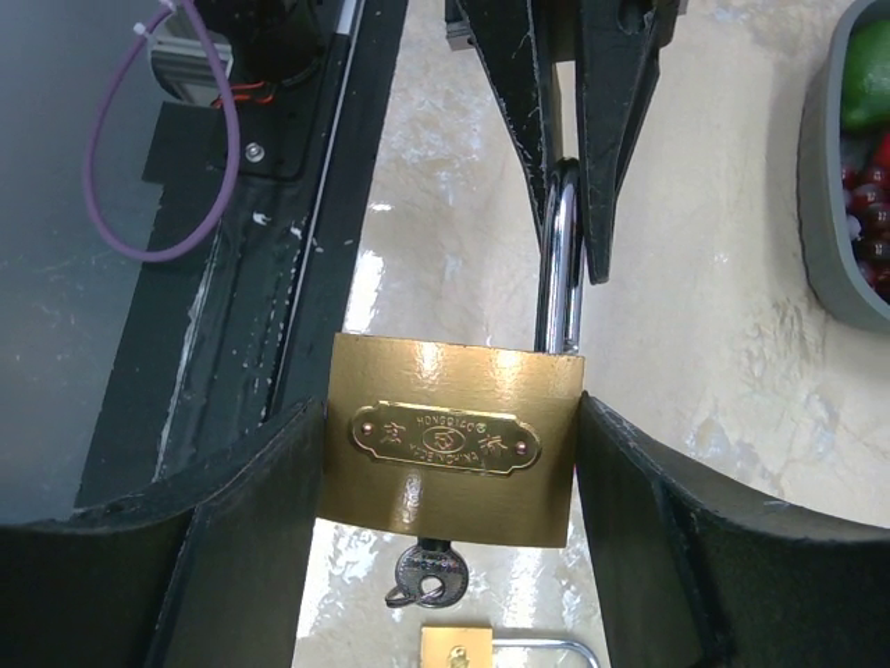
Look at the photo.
Euclidean distance to the key from fingertips: 4.4 cm
measured fingertip distance to the padlock: 1.3 cm
